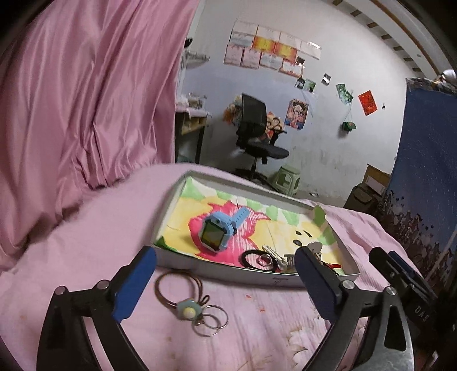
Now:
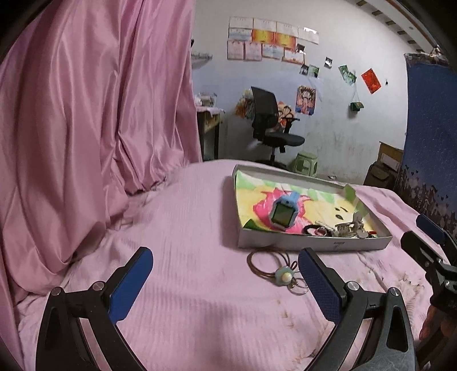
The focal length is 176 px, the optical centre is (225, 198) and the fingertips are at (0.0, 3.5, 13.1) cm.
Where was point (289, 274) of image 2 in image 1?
[192, 310]
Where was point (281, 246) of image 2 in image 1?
[200, 272]
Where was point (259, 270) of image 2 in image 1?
[163, 296]
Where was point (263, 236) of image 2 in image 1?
[177, 258]
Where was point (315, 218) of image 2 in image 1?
[264, 242]
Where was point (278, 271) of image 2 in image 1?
[181, 304]
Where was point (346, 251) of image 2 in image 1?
[293, 287]
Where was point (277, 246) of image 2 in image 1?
[195, 272]
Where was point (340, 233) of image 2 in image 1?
[288, 264]
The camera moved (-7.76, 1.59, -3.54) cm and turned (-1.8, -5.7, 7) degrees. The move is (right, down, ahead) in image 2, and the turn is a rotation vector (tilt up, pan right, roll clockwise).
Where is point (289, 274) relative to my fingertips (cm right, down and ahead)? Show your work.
Match in image 1: (192, 310)
Lens distortion: too large to triangulate
Depth by eye ≈ 17.9 cm
Right of the camera ≈ 7.3 cm
Down from the camera ≈ 8.7 cm
Offset = (right, down, depth) - fingertips = (7.3, 8.7, 17.9) - (0.0, 3.5, 13.1) = (7.3, 5.2, 4.8) cm
Between the fingers? no
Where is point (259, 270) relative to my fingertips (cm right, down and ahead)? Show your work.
Match in image 1: (163, 296)
Lens distortion: too large to triangulate
Depth by eye ≈ 19.7 cm
Right of the camera ≈ 4.0 cm
Down from the camera ≈ 8.6 cm
Offset = (right, down, depth) - fingertips = (4.0, 8.6, 19.7) - (0.0, 3.5, 13.1) = (4.0, 5.1, 6.6) cm
Between the fingers? no
